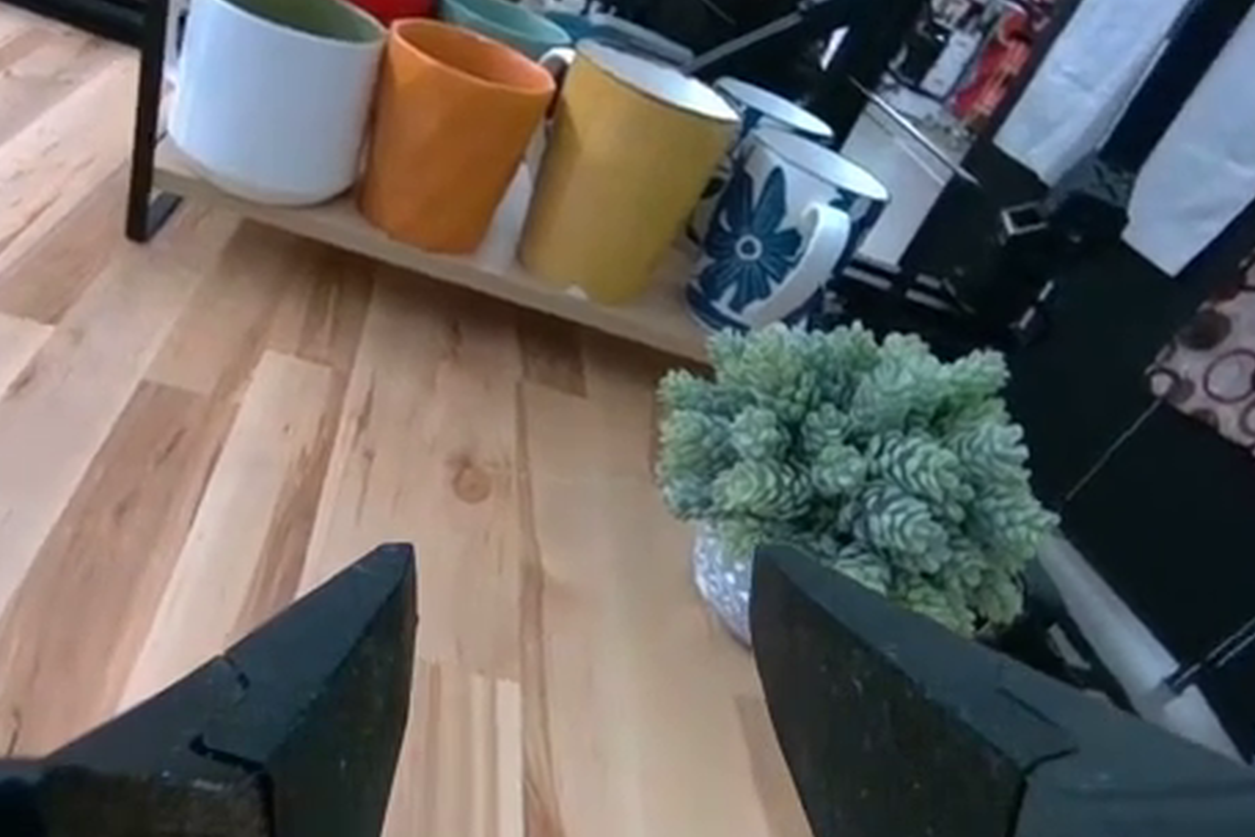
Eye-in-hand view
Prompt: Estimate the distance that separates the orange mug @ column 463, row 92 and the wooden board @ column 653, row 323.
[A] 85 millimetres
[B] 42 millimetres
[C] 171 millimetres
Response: C

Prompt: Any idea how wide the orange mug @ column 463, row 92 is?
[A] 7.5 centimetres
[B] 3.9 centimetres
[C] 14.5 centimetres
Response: A

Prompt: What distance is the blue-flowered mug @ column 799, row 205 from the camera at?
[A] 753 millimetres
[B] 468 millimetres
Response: B

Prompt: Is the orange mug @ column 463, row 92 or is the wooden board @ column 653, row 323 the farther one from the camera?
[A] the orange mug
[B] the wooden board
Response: B

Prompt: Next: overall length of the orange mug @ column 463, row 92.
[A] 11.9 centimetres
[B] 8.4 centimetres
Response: A

